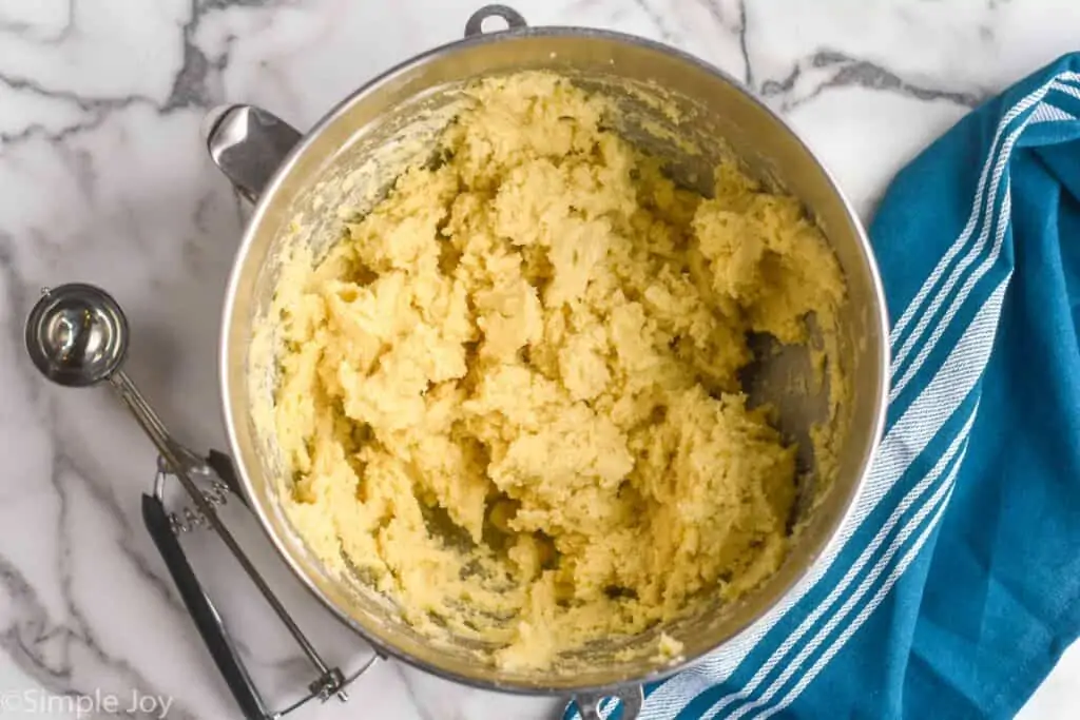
### For the log: distance between the bowl rim at (262, 214) and the yellow dough at (545, 380) in centimeters? Tell me briefly.
approx 12.0 cm

### Determine the distance from the surface at (656, 100) to the surface at (79, 373). Measure in centimeters. Tell me briefly.
Roughly 22.7 cm.

### What's the depth to the surface at (79, 373) in centimeters? Tell me briefly.
Looks like 60.2 cm.

### need distance the surface at (604, 103) to the surface at (709, 306)
Measure in centimeters. Tell me briefly.
The distance is about 8.1 cm.

